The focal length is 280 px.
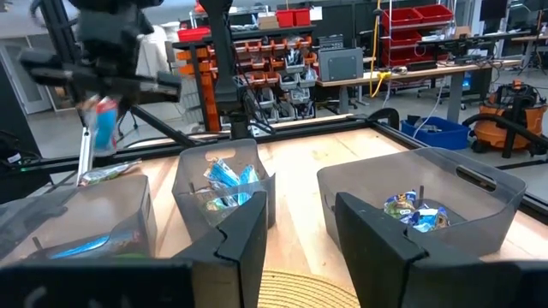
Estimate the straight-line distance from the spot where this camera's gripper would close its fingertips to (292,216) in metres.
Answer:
0.323

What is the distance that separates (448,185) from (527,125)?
8.355 feet

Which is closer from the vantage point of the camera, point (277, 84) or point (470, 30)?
point (277, 84)

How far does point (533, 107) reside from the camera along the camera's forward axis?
214.9 cm

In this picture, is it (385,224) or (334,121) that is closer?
(385,224)

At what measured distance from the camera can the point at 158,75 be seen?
37.2cm

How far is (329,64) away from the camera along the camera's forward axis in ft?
7.430

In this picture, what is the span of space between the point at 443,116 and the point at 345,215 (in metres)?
3.624

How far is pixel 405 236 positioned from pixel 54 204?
1.589 ft

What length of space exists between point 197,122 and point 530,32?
4.296 metres

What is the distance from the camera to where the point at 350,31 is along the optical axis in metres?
3.863

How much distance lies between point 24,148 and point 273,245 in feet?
2.596

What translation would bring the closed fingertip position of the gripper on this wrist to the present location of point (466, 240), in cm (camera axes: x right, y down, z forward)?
(18.8, 7.0, 17.7)

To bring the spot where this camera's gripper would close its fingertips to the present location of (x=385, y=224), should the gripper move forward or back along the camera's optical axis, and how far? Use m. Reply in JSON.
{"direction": "back", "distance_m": 0.035}

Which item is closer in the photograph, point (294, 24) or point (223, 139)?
point (223, 139)

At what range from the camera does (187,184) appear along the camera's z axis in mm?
476

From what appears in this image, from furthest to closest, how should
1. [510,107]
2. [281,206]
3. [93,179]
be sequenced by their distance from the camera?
1. [510,107]
2. [93,179]
3. [281,206]

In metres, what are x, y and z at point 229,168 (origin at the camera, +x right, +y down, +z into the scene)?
(-0.085, 0.025, 0.524)

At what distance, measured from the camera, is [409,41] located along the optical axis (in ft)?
11.413

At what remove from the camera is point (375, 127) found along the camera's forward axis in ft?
2.508

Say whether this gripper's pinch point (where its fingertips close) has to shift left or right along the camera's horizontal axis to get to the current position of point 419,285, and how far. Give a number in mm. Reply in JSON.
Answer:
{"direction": "right", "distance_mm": 18}

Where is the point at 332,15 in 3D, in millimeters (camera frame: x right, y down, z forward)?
(788, -1918, 3787)

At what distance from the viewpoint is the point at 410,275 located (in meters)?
0.057

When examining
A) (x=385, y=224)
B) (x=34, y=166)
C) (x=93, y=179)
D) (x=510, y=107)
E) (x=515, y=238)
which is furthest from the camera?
(x=510, y=107)

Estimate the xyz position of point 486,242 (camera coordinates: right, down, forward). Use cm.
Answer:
(22.8, 9.4, 29.6)

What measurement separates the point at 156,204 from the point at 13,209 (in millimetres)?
191

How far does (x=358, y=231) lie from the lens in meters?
0.082
